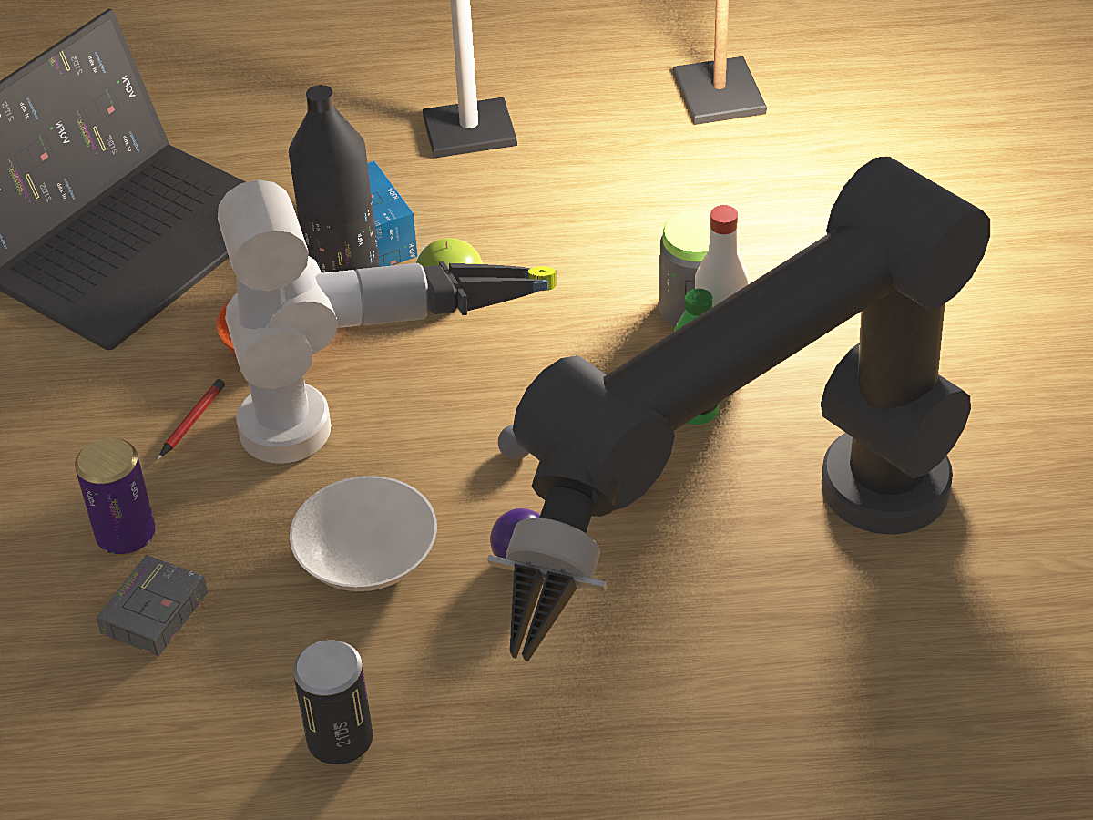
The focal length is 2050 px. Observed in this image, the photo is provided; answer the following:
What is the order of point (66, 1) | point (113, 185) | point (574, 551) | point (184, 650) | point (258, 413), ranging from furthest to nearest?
point (66, 1)
point (113, 185)
point (258, 413)
point (184, 650)
point (574, 551)

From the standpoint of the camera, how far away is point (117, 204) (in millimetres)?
2629

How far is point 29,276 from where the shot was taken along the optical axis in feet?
8.32

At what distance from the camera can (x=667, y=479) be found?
228.0 cm

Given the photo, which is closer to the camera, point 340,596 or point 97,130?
point 340,596

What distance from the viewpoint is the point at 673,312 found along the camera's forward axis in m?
2.43

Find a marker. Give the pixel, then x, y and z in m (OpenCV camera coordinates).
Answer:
[192,416], at (-0.407, 0.008, 2.358)

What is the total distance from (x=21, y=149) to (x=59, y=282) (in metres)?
0.17

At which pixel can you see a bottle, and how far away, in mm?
[332, 188], 2327 mm

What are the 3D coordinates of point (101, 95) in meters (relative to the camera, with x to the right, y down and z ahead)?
(-0.568, -0.402, 2.619)

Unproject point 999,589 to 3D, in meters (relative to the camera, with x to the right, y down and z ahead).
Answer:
(0.476, 0.189, 2.154)

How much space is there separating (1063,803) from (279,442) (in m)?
0.92

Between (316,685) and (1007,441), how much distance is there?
0.85 meters

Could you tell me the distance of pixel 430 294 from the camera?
2.24 metres

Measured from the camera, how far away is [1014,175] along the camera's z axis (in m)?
2.63

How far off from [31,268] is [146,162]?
236 millimetres

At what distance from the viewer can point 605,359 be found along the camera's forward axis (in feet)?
7.93

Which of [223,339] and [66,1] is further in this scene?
[66,1]

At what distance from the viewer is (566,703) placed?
206.9 centimetres
